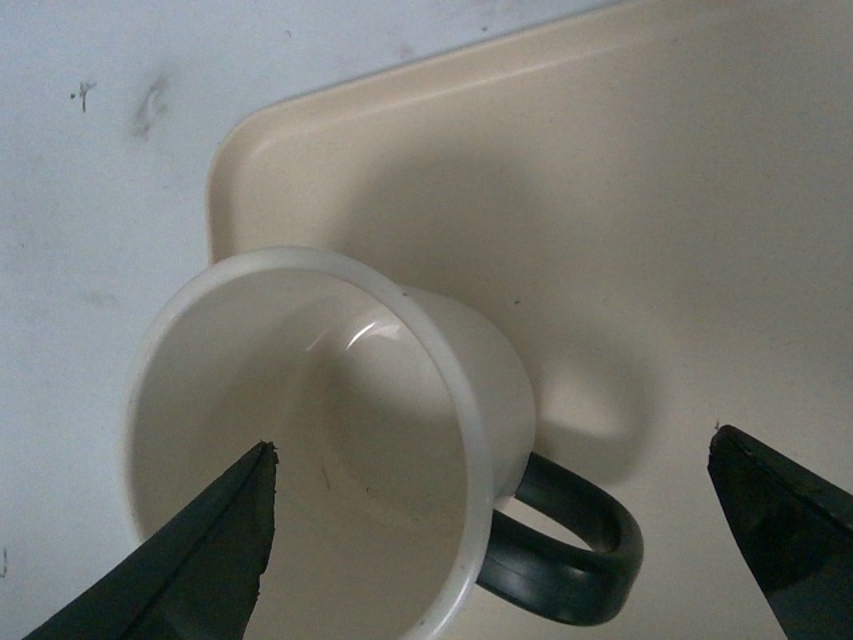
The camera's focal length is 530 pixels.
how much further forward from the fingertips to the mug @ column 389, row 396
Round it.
0.08 m
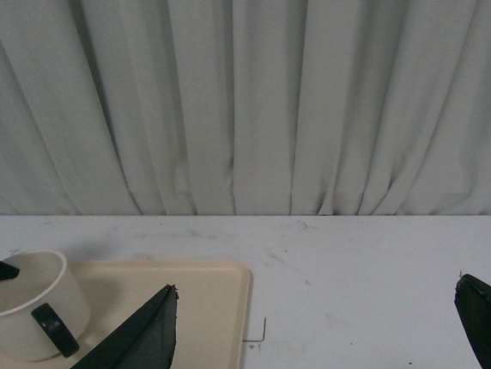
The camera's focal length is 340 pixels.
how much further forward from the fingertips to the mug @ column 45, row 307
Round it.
0.16 m
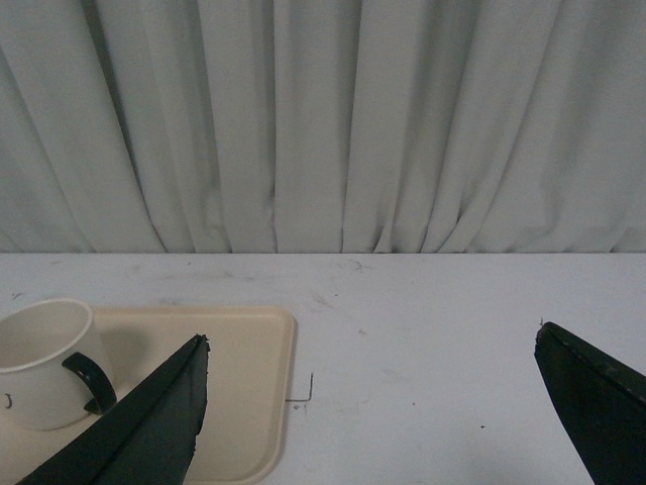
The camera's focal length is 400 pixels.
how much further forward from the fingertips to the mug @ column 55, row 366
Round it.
0.16 m
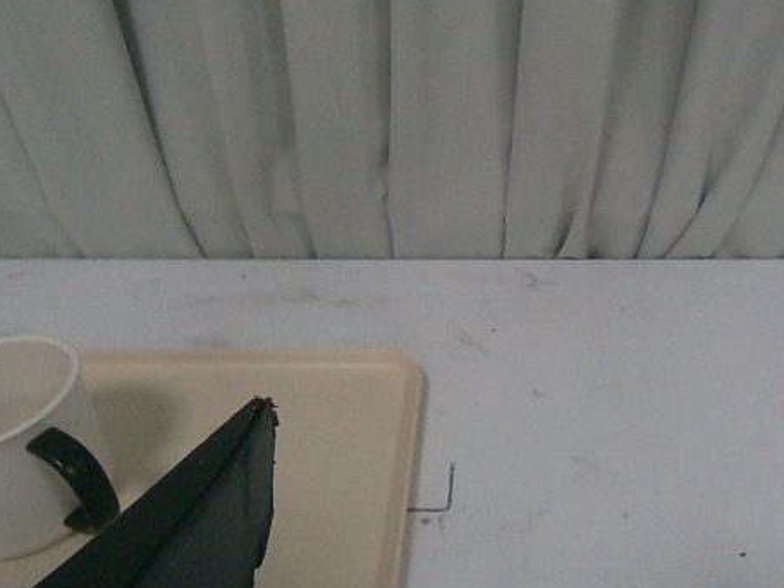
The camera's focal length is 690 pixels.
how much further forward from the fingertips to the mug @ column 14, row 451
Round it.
0.16 m
